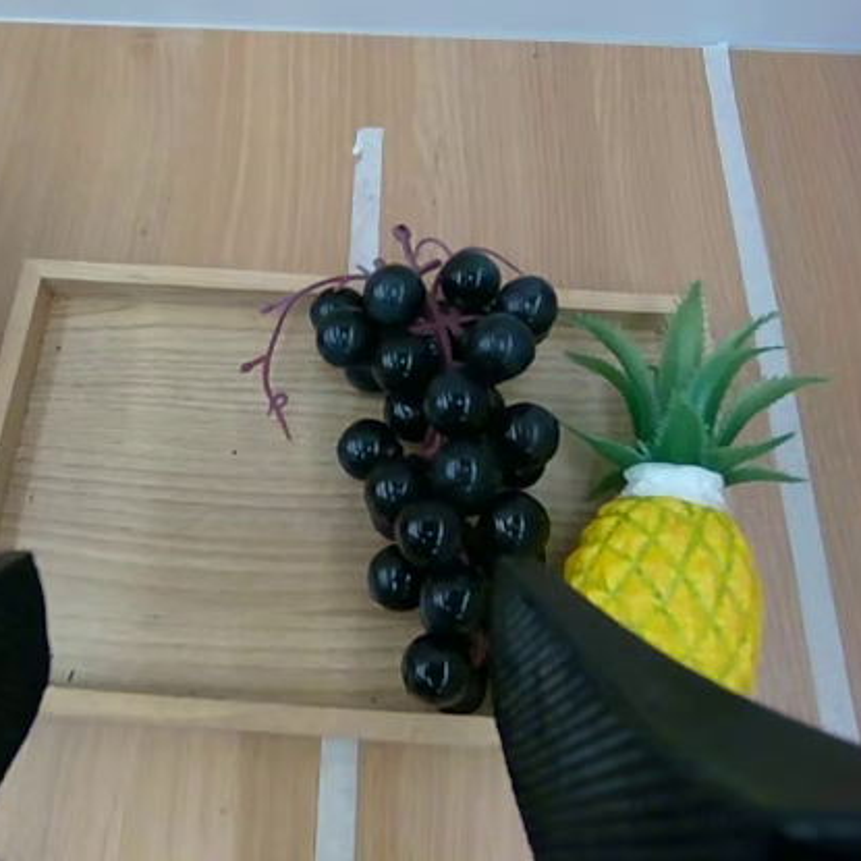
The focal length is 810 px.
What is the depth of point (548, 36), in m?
0.39
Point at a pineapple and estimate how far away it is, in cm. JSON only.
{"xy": [664, 559], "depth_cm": 22.2}
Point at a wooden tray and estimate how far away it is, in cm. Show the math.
Position in the image: (202, 544)
Opposite edges: (214, 725), (247, 272)
Span in pixels = √((247 − 214)² + (725 − 272)²) = 454 px
True span ≈ 15.9 cm
Distance from the camera = focal length × true span ÷ span in pixels = 810 × 15.9 ÷ 454 = 28.4 cm
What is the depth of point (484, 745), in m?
0.26
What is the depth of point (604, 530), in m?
0.24
